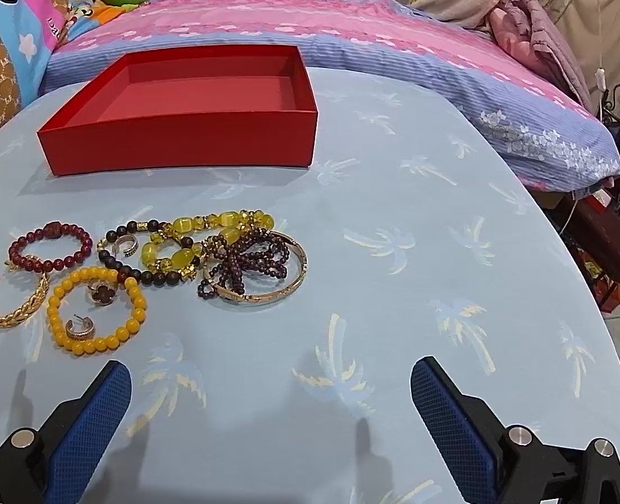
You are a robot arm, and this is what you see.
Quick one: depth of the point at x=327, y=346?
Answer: Approx. 18.0 centimeters
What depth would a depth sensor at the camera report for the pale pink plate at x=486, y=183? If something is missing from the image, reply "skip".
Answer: skip
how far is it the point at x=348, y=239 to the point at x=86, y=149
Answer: Approx. 22.7 centimeters
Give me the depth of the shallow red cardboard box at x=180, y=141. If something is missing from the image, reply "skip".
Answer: Approx. 25.3 centimeters
